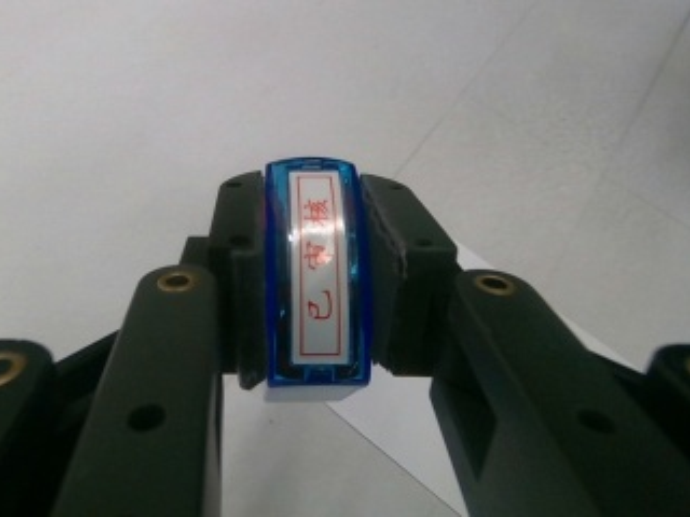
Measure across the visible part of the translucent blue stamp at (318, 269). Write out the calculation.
True size ≈ 5.1 cm
Endpoints: (318, 158), (318, 384)
Size in pixels = 384 - 158 = 226 px
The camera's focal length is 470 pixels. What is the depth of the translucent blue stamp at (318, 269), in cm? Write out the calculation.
Depth = focal length · true size / size in pixels = 470 · 5.1 / 226 = 10.6 cm
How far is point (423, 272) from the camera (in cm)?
8.4
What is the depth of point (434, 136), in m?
0.260
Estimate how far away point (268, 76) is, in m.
0.266
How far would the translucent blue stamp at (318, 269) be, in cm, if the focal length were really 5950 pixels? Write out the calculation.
Depth = focal length · true size / size in pixels = 5950 · 5.1 / 226 = 134.3 cm
